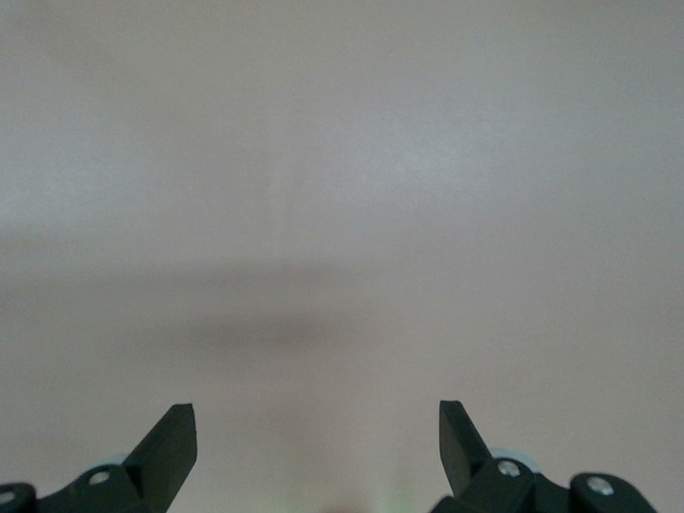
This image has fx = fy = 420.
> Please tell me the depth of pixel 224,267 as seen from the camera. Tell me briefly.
Estimated at 25.8 in.
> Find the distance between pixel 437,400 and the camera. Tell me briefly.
Looks like 26.5 in.
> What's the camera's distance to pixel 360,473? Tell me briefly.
Somewhere near 27.5 in.
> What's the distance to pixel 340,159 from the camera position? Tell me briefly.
That's 24.6 in.
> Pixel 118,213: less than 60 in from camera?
yes
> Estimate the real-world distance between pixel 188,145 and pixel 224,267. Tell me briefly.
~7.7 in
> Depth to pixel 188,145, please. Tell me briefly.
24.8 in, roughly.
